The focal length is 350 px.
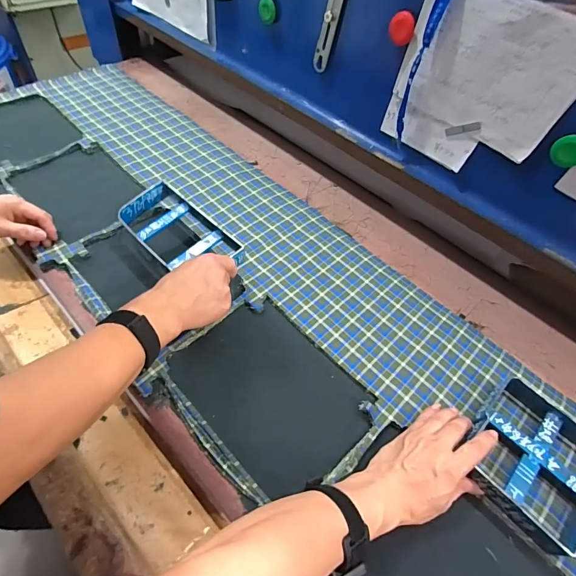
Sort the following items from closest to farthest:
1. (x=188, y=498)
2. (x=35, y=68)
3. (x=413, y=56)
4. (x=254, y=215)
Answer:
(x=188, y=498) → (x=413, y=56) → (x=254, y=215) → (x=35, y=68)

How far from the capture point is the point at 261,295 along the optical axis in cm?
56.1

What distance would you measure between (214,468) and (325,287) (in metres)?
0.311

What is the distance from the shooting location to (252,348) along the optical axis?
1.689ft

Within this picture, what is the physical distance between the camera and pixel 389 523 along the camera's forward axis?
0.360 metres

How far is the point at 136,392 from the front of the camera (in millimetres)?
461

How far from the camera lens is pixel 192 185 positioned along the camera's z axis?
27.43 inches

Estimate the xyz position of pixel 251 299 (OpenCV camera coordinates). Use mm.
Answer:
(-59, 20, 554)

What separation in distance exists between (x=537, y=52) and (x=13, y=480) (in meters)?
0.690

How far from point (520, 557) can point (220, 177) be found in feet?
2.410

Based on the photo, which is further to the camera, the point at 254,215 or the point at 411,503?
the point at 254,215

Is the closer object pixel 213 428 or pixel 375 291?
pixel 213 428

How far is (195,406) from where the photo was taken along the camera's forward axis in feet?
1.488

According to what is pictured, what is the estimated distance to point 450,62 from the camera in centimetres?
49.9

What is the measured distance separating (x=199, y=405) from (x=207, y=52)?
0.779 m

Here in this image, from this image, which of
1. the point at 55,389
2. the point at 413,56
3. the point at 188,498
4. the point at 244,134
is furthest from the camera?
the point at 244,134

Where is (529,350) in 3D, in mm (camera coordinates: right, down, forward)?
(380, 100, 571)

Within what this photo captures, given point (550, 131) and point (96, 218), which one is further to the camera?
point (96, 218)

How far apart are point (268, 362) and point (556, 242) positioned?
45.1 cm

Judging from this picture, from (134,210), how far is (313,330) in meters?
0.361

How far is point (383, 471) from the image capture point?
401 millimetres

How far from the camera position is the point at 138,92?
0.894 meters

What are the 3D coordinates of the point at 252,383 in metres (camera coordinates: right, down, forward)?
(-0.049, 0.132, 0.482)
